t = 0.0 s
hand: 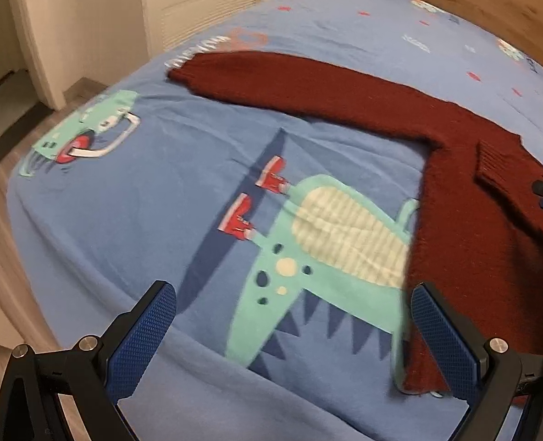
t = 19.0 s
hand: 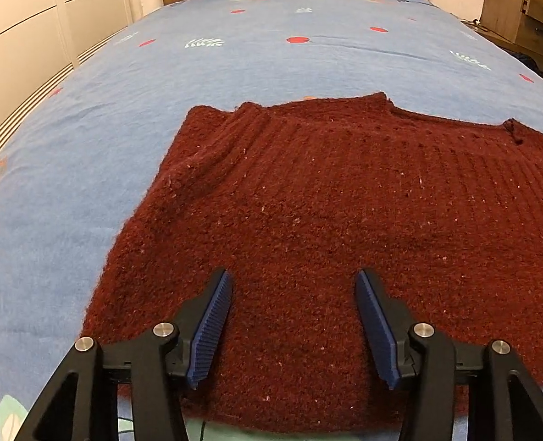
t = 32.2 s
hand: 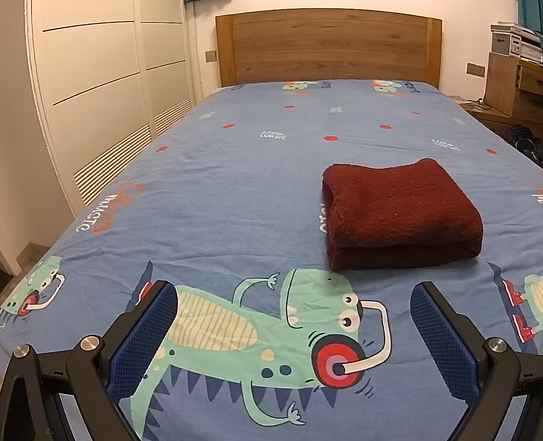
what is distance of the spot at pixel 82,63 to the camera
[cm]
86
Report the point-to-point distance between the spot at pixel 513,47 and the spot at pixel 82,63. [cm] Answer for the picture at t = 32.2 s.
252
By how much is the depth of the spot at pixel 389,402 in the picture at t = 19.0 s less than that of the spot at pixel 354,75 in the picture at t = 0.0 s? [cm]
34
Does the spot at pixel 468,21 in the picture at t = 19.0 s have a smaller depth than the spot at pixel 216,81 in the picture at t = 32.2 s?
Yes.
